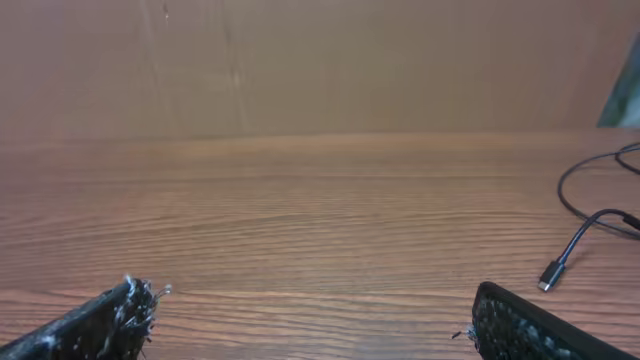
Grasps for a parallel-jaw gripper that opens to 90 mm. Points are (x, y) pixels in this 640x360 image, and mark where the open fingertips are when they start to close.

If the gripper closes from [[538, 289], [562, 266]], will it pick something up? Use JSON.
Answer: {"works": false, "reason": "finger_hits_object"}

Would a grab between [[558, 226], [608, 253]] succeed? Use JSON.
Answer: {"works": true}

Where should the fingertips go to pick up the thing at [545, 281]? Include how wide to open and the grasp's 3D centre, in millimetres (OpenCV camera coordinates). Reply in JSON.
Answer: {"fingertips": [[549, 249], [581, 264]], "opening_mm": 27, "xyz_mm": [244, 77, 316]}

